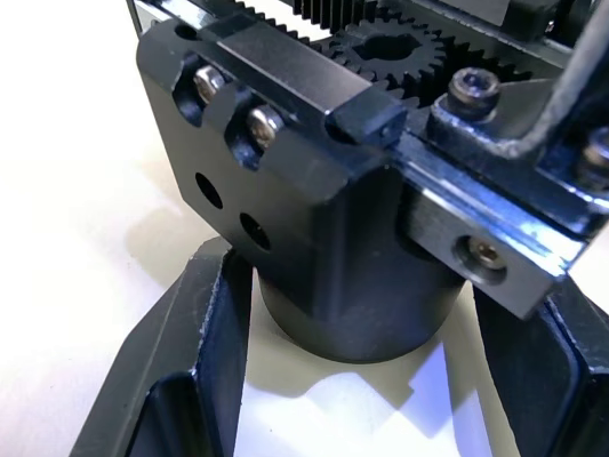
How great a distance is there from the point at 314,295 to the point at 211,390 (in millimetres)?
19

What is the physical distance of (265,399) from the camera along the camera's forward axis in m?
0.09

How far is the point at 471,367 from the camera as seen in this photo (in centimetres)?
9.4

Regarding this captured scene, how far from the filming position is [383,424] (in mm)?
86

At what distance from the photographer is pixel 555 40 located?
0.07m

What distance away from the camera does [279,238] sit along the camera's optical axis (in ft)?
0.19

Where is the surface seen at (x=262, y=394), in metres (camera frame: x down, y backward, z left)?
(0.033, -0.090, 0.008)

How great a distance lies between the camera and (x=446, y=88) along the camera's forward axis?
0.07m

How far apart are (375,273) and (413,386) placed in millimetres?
39

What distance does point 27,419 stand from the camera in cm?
8.7

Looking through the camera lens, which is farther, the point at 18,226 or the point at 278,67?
the point at 18,226

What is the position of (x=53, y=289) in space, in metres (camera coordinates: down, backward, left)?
(0.014, -0.103, 0.056)

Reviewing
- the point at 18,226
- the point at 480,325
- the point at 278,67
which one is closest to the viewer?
the point at 278,67

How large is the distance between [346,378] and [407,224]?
4.6cm

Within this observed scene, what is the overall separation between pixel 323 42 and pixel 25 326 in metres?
0.09

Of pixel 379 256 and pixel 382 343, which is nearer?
pixel 379 256

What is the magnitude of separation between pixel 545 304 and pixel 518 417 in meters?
0.02

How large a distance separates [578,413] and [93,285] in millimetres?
96

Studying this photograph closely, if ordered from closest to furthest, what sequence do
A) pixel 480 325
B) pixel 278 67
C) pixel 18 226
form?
pixel 278 67, pixel 480 325, pixel 18 226

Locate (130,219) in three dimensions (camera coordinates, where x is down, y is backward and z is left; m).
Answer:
(-0.002, -0.114, 0.043)

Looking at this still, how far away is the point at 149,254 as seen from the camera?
0.354 feet

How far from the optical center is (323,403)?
0.09m
